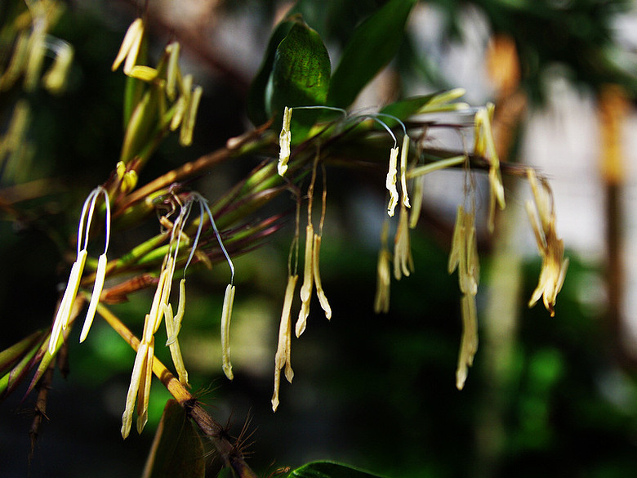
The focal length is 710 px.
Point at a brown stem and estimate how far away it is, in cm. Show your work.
Pixel: (187, 402)
Endpoints: (100, 304), (252, 477)
Span in pixels = sqrt((252 - 100)**2 + (477 - 304)**2) = 230 px
True span ~ 1.6 cm
Distance from the camera = focal length * true span / span in pixels = 710 * 1.6 / 230 = 4.9 cm
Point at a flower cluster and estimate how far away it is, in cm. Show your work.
Pixel: (545, 244)
Endpoints: (532, 169), (554, 314)
Span in pixels = sqrt((554 - 532)**2 + (314 - 169)**2) = 147 px
True span ~ 1.2 cm
Distance from the camera = focal length * true span / span in pixels = 710 * 1.2 / 147 = 5.8 cm
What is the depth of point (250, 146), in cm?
6.2
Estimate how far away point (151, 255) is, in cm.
5.8
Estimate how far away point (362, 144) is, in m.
0.06
